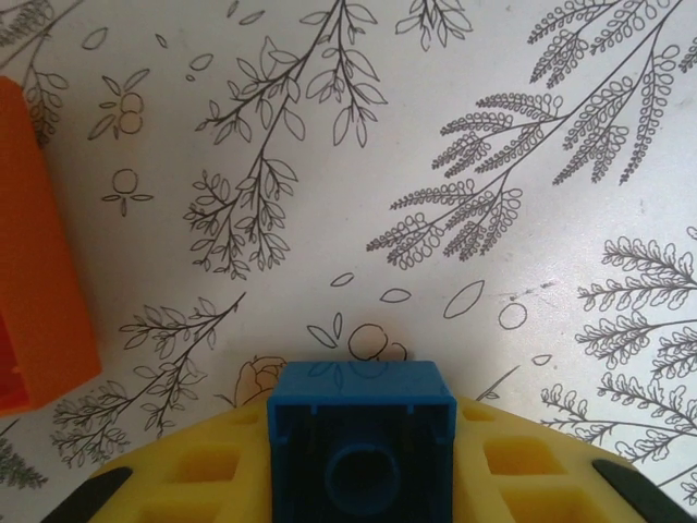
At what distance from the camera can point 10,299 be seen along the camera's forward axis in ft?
0.242

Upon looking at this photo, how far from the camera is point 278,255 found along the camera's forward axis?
93 mm

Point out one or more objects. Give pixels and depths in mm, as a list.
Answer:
- red-orange lego [38,294]: 80 mm
- blue lego [359,401]: 74 mm

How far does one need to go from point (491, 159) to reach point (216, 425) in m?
0.076

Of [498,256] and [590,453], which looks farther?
[498,256]

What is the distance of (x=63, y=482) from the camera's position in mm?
100

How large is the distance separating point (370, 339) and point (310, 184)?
3.6 cm

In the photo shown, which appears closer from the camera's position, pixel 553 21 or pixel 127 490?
pixel 127 490

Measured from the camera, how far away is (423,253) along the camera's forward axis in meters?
0.092

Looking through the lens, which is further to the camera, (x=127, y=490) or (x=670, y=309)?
(x=670, y=309)

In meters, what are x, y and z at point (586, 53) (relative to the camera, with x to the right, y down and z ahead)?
(0.048, -0.043, 0.087)

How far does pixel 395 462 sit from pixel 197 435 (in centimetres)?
3.5

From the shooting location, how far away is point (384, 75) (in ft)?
0.291

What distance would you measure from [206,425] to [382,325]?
41 millimetres

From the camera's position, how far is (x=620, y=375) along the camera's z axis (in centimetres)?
9.3

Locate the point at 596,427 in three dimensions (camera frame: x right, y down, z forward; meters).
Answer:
(0.055, 0.037, 0.094)

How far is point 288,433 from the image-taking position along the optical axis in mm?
76

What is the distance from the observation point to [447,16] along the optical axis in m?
0.087
